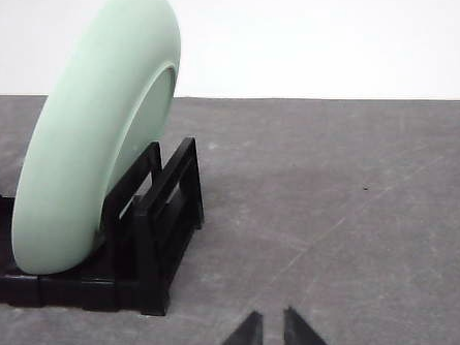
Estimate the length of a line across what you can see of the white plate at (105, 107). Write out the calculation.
Actual size ≈ 17.5 cm
Edge pixels: (21, 267), (167, 2)
Apparent size = √((167 - 21)² + (267 - 2)²) = 303 px
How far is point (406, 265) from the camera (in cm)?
34.9
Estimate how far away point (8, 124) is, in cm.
61.1
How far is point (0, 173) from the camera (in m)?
0.49
